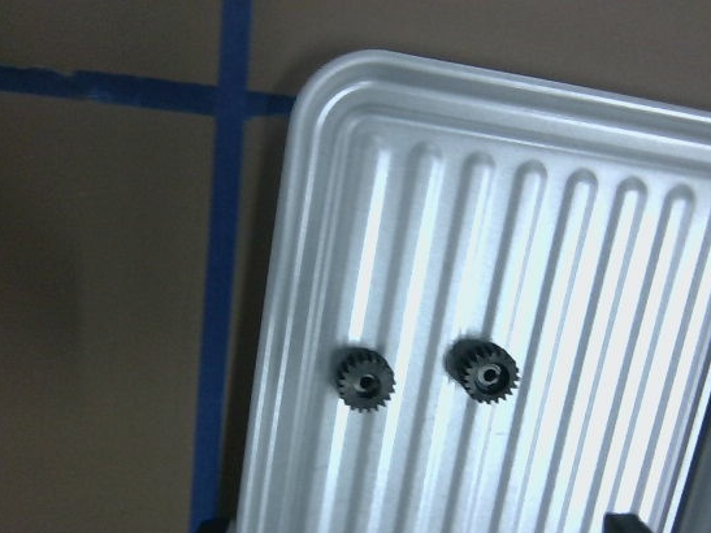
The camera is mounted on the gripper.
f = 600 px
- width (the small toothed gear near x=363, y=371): 0.021 meters
